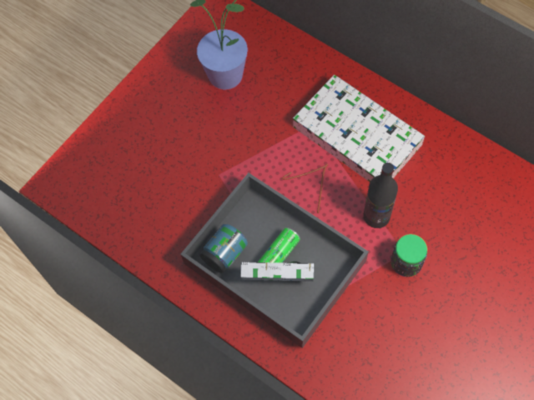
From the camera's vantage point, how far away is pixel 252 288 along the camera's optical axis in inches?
88.17

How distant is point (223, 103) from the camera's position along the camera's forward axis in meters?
2.49

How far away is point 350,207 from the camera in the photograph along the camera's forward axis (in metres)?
2.33

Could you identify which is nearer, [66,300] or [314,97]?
[314,97]

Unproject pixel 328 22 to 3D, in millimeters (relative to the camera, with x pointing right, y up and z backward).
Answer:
(184, 532, -2487)

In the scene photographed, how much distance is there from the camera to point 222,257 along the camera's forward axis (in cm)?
219.3

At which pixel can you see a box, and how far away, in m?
[357,130], 2.374 m

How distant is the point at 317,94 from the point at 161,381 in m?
1.16

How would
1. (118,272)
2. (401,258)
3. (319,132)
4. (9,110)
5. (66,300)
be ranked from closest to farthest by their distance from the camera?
(118,272) < (401,258) < (319,132) < (66,300) < (9,110)

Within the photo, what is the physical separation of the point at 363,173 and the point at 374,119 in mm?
165

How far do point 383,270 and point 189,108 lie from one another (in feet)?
2.47

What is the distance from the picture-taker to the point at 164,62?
8.378 ft

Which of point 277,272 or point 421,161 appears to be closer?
point 277,272

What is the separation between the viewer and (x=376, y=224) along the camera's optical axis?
2280 millimetres

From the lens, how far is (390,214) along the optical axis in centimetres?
226.0

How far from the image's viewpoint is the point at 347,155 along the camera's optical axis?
2.34 meters

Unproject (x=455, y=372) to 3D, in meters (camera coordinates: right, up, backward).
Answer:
(0.486, -0.445, -2.134)

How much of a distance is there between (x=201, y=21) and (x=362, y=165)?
2.379ft

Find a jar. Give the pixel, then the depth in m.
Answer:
(224, 248), 2.198 m
